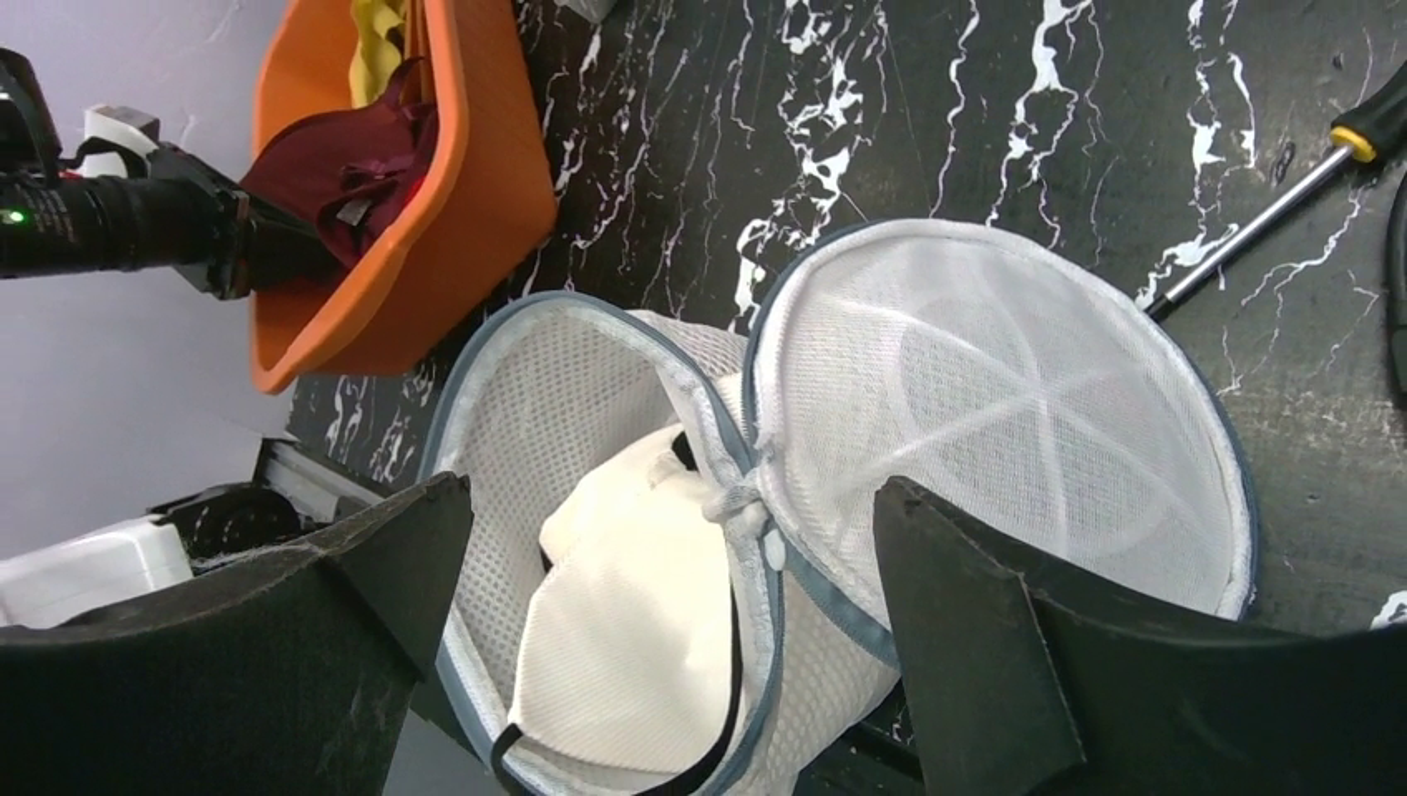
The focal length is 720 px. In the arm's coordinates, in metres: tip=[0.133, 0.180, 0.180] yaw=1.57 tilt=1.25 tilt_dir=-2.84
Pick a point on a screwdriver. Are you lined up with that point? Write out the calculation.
Screwdriver: pixel (1369, 128)
Spot straight below the gripper: (783, 507)
Error right in the picture ~ 0.133 m
Error up in the picture ~ 0.109 m
Picture right, in the arm's axes = (cos(yaw), sin(yaw)) = (cos(1.57), sin(1.57)) = (0.001, 1.000)
Picture up, in the arm's axes = (-sin(yaw), cos(yaw)) = (-1.000, 0.001)
Move = error right * picture right + error up * picture up = 0.133 * (0.001, 1.000) + 0.109 * (-1.000, 0.001) = (-0.109, 0.133) m
Goal = tip + move = (0.133, 0.180) + (-0.109, 0.133) = (0.024, 0.313) m
Length of the move = sqrt((-0.109)**2 + 0.133**2) = 0.172 m
Lined up (within 0.02 m)? 0.172 >= 0.02, so no
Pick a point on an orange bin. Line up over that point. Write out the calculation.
Orange bin: pixel (364, 324)
Spot straight below the gripper: (783, 507)
Error right in the picture ~ -0.328 m
Error up in the picture ~ 0.143 m
Picture right, in the arm's axes = (cos(yaw), sin(yaw)) = (cos(1.57), sin(1.57)) = (0.001, 1.000)
Picture up, in the arm's axes = (-sin(yaw), cos(yaw)) = (-1.000, 0.001)
Move = error right * picture right + error up * picture up = -0.328 * (0.001, 1.000) + 0.143 * (-1.000, 0.001) = (-0.143, -0.328) m
Goal = tip + move = (0.133, 0.180) + (-0.143, -0.328) = (-0.010, -0.148) m
Length of the move = sqrt((-0.143)**2 + (-0.328)**2) = 0.358 m
Already lined up (within 0.02 m)? 0.358 >= 0.02, so no
